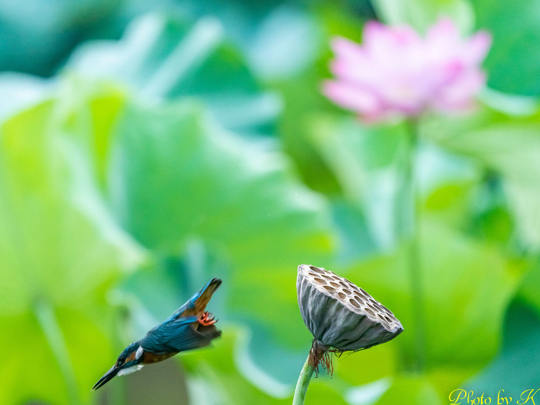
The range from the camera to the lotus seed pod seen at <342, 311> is 87 centimeters.
